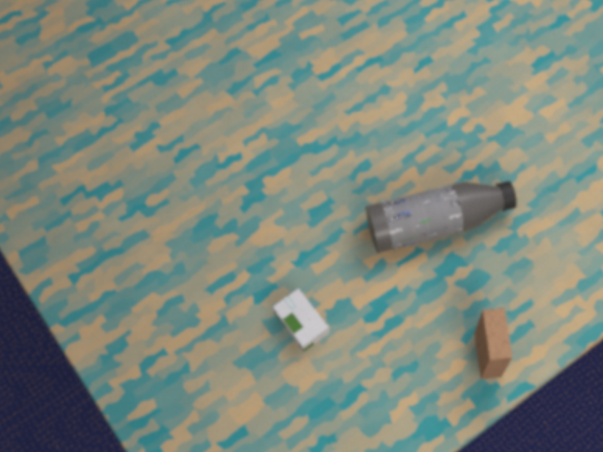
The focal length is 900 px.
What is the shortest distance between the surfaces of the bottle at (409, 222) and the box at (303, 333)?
8.7 cm
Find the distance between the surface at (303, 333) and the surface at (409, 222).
15.3 cm
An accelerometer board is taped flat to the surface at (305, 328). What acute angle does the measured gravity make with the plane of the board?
90°
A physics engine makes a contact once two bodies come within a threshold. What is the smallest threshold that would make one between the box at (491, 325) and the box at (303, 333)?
14.7 cm
